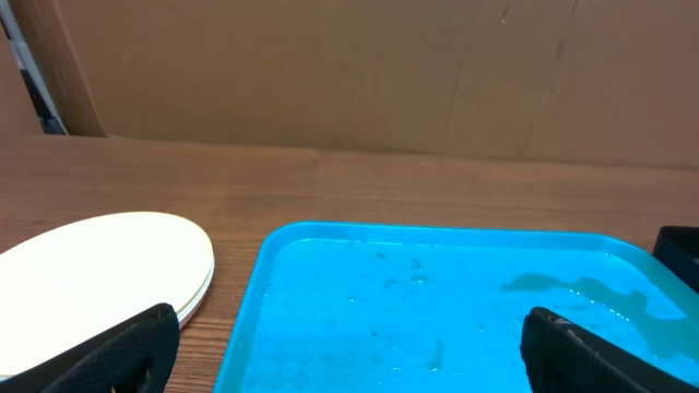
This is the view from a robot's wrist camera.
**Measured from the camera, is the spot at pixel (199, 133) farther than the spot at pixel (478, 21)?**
yes

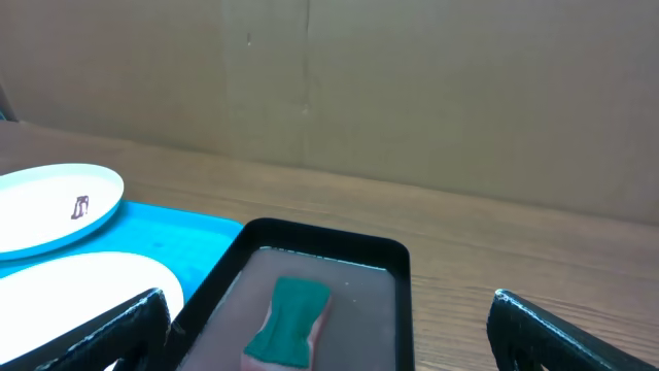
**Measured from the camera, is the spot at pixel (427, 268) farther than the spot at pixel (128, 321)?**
yes

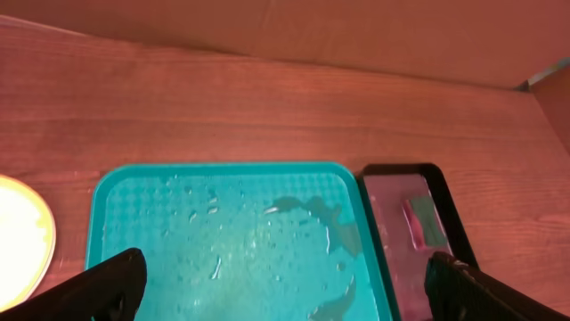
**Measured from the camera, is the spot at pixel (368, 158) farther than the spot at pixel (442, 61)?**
no

